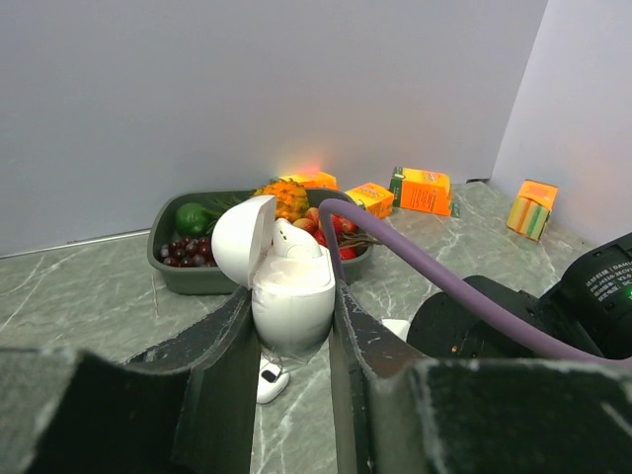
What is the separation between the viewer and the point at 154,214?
29.67 inches

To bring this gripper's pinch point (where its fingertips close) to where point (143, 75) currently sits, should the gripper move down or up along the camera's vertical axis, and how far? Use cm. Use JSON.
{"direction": "up", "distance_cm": 28.2}

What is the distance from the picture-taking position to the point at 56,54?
559 mm

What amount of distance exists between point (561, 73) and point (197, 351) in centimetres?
99.4

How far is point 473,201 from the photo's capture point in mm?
906

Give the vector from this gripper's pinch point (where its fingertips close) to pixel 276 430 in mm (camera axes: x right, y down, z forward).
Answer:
(-35, 189, 267)

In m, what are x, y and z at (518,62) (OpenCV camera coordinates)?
(0.467, -0.404, 0.874)

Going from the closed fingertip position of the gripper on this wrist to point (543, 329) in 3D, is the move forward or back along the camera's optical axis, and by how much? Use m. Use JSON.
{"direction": "forward", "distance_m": 0.069}

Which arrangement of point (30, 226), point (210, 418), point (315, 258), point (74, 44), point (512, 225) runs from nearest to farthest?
point (210, 418)
point (315, 258)
point (74, 44)
point (30, 226)
point (512, 225)

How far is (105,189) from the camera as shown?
68.9cm

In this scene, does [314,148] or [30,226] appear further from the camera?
[314,148]

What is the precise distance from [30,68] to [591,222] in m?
1.06

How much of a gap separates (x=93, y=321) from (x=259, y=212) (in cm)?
52.6

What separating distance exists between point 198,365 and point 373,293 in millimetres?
563

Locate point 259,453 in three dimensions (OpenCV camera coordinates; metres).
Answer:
(-0.057, 0.220, 0.394)

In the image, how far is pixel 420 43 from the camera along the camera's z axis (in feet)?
2.53

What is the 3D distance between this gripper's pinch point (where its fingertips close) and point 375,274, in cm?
52.0

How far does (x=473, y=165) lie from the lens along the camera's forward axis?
39.49 inches

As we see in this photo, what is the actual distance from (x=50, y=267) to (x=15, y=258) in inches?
2.91

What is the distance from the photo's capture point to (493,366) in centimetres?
3.4

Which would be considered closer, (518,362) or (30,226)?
(518,362)

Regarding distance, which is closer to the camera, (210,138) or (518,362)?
(518,362)

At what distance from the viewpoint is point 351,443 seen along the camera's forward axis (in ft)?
0.21

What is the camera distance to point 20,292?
0.57m

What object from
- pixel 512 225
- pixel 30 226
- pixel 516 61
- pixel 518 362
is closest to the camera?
pixel 518 362

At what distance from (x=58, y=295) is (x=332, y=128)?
573 mm

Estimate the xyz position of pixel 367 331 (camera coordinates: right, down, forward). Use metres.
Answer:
(0.013, 0.022, 0.091)
